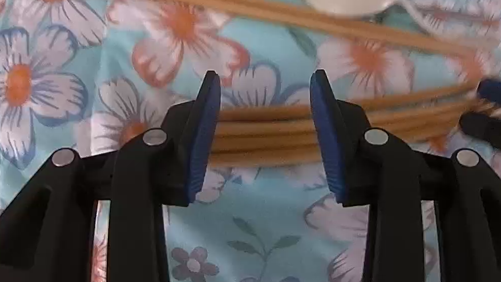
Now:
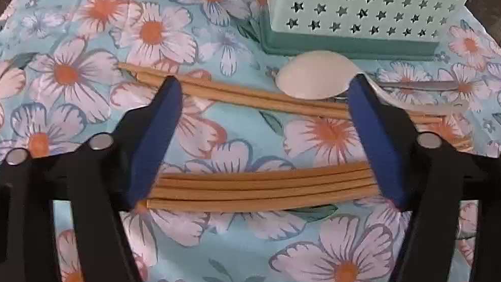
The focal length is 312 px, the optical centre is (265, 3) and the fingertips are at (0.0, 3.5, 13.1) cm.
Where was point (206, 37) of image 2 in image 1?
out of view
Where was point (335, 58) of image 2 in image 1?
out of view
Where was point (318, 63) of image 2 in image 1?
out of view
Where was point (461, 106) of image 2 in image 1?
[490, 42]
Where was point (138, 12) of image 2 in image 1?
out of view
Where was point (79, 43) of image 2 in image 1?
out of view
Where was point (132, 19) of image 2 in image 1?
out of view
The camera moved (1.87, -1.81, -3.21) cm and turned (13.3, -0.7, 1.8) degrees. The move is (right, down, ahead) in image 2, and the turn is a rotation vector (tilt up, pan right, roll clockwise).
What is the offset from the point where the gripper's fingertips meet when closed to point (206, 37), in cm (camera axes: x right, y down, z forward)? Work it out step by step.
In image 1: out of view, so can't triangulate
Depth ≈ 22.7 cm
Right of the camera = (x − centre x) × depth / focal length = (206 − 265) × 22.7 / 312 = -4.3 cm
Down from the camera = (y − centre y) × depth / focal length = (37 − 3) × 22.7 / 312 = 2.5 cm
From the fingertips = (right, down, depth) − fingertips = (-4.3, 2.5, 22.7) − (0.0, 3.5, 13.1) = (-4.3, -1.0, 9.6) cm
Between the fingers? no
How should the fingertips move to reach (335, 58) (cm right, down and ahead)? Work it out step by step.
In image 1: out of view, so can't triangulate
Depth ≈ 22.2 cm
Right of the camera = (x − centre x) × depth / focal length = (335 − 265) × 22.2 / 312 = 5.0 cm
Down from the camera = (y − centre y) × depth / focal length = (58 − 3) × 22.2 / 312 = 3.9 cm
From the fingertips = (right, down, depth) − fingertips = (5.0, 3.9, 22.2) − (0.0, 3.5, 13.1) = (5.0, 0.4, 9.1) cm
Between the fingers? no
